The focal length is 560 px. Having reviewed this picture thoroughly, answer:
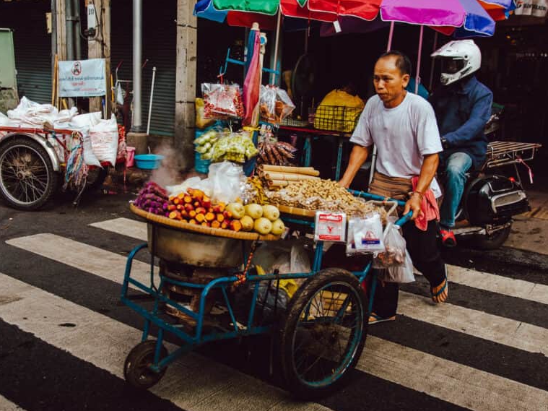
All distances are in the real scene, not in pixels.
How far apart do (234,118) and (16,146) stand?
2748 mm

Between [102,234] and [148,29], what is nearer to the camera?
[102,234]

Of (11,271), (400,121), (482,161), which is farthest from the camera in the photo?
(482,161)

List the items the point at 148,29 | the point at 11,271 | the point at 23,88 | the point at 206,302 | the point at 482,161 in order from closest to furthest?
1. the point at 206,302
2. the point at 11,271
3. the point at 482,161
4. the point at 148,29
5. the point at 23,88

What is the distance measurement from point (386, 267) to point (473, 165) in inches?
109

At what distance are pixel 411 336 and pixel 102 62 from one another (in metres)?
7.49

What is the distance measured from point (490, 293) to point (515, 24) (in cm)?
623

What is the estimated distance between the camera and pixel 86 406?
3047 millimetres

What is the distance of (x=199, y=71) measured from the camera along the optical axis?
39.1ft

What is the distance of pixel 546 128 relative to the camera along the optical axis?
48.7 feet

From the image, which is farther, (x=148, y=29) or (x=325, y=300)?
(x=148, y=29)

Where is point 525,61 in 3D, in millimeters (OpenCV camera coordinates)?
(6127, -3502, 13228)

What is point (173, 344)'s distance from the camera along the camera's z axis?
12.4 feet

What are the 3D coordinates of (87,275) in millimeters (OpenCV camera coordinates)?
(-1651, 618, 5015)

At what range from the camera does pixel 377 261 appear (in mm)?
3603

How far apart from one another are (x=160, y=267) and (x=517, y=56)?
482 inches

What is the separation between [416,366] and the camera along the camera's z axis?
11.9 ft

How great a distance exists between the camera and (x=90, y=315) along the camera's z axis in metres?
4.20

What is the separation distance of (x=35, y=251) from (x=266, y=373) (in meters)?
3.22

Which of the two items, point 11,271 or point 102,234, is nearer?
point 11,271

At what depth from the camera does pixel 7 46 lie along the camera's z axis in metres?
11.8

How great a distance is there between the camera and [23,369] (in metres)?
3.41

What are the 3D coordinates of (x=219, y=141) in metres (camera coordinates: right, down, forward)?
(-0.58, -0.67, 5.87)
